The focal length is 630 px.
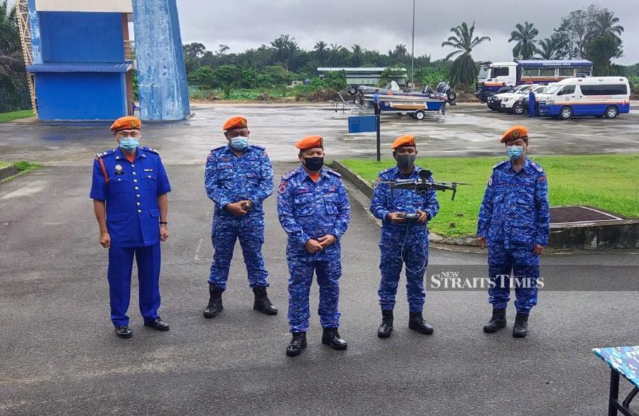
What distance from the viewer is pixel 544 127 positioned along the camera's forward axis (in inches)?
1043

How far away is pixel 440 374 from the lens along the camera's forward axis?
462 centimetres

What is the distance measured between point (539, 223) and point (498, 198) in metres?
0.41

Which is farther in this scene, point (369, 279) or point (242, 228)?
point (369, 279)

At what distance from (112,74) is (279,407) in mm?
29230

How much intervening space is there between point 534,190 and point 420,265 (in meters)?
1.15

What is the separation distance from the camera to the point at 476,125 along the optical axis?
27828mm

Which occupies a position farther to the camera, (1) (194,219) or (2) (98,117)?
(2) (98,117)

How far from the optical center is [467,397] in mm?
4277

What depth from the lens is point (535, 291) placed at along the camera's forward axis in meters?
5.41

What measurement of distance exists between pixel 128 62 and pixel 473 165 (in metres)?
22.9

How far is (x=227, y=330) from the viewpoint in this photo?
5.47 metres

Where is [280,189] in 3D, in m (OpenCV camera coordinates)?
(-0.31, -0.15, 5.07)

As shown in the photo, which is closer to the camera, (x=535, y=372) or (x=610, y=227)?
(x=535, y=372)

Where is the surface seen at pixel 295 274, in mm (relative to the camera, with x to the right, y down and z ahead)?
(-196, 532, 5023)

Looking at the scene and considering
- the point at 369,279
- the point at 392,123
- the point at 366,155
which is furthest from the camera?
the point at 392,123

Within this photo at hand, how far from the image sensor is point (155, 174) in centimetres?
549

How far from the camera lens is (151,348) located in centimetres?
509

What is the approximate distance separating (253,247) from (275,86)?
65273mm

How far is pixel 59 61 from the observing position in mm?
31484

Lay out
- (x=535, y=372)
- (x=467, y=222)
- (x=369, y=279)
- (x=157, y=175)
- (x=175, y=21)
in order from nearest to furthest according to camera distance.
1. (x=535, y=372)
2. (x=157, y=175)
3. (x=369, y=279)
4. (x=467, y=222)
5. (x=175, y=21)

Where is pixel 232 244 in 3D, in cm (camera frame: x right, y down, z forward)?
(-81, 34, 586)

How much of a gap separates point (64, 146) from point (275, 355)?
1703 centimetres
